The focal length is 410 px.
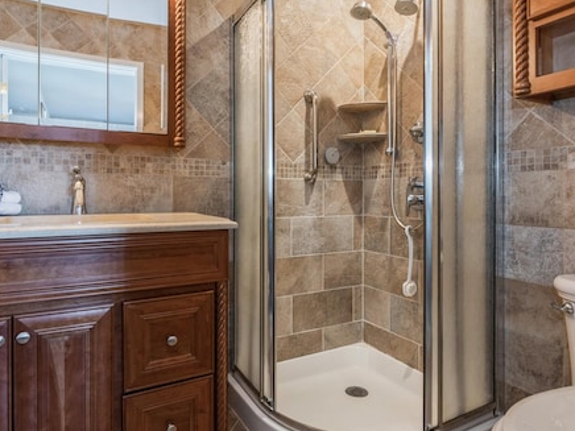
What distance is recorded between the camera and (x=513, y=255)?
176 centimetres

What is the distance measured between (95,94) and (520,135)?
1.79 meters

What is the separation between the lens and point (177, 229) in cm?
134

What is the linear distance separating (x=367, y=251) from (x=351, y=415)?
874 mm

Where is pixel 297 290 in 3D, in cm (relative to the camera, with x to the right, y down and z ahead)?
(5, 41, 228)

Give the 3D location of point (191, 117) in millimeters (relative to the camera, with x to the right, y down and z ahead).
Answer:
(-472, -481, 1976)

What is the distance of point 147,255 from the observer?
4.27 feet

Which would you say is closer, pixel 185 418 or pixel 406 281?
pixel 185 418

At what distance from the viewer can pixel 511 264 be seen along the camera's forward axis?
177 centimetres

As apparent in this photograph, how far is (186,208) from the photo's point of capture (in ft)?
6.55

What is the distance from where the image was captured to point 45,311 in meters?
1.17

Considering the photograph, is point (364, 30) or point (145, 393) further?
point (364, 30)

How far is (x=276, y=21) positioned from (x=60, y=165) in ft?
3.81

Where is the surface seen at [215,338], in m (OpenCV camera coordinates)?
(-0.25, 0.43, 1.45)

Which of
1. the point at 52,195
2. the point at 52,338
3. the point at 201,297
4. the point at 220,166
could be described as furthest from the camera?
the point at 220,166

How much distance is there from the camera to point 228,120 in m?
2.09

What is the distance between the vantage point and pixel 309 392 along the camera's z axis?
2.12 metres

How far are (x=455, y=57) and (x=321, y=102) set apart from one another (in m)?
0.80

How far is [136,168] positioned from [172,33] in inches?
25.8

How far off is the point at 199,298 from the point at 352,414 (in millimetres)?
978

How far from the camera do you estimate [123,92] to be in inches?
70.4

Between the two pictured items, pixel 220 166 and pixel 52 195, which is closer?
pixel 52 195

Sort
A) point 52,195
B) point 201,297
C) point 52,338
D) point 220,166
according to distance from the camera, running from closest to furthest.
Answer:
point 52,338 < point 201,297 < point 52,195 < point 220,166
